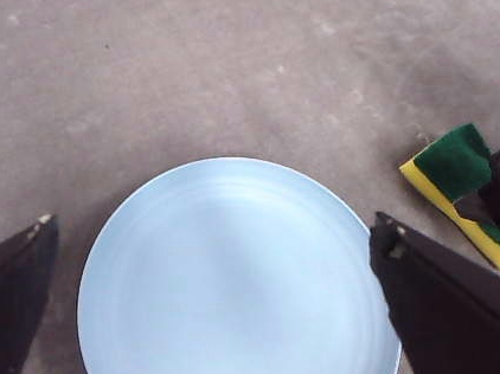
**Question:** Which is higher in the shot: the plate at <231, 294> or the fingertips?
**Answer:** the fingertips

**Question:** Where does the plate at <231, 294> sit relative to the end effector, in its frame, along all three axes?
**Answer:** 1.1 cm to the right, 16.1 cm down and 18.2 cm forward

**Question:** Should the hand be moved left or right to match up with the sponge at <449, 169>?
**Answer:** right

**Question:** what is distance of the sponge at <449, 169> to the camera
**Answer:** roughly 40.1 cm

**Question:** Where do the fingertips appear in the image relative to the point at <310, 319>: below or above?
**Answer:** above

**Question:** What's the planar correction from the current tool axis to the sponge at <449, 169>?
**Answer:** 17.4 cm to the right and 10.1 cm down

